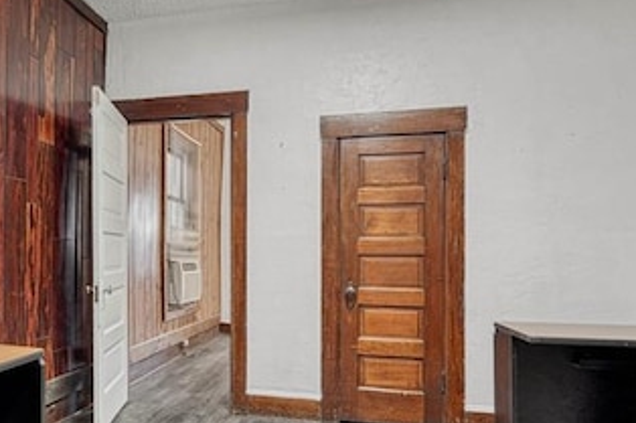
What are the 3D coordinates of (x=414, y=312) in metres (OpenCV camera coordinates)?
(0.61, 0.70, 4.04)

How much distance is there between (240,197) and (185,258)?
2919 millimetres

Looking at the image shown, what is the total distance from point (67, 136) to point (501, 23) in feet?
9.70

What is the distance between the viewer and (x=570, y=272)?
4.03 meters

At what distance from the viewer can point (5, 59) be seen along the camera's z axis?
2999 millimetres

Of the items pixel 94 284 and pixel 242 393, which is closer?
pixel 94 284

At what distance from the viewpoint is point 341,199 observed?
4.12m

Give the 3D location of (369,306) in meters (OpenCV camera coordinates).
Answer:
(0.32, 0.67, 4.04)

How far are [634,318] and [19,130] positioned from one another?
3.92 m

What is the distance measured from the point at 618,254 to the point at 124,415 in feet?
11.1

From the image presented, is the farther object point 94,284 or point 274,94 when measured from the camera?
point 274,94

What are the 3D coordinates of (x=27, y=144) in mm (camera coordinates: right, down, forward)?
(-1749, -414, 3182)

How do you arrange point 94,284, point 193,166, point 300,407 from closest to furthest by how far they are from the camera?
point 94,284
point 300,407
point 193,166

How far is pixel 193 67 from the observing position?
4300 millimetres

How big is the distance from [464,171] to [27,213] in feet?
9.27

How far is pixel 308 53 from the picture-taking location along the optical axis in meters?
4.25

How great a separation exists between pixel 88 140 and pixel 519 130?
2942 millimetres

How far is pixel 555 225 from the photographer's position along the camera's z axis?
406 cm

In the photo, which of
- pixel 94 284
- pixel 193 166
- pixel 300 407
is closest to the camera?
pixel 94 284

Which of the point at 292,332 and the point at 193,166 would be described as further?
the point at 193,166

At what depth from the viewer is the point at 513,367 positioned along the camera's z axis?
9.46ft

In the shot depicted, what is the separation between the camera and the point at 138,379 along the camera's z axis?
195 inches

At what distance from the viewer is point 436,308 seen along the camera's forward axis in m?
4.03
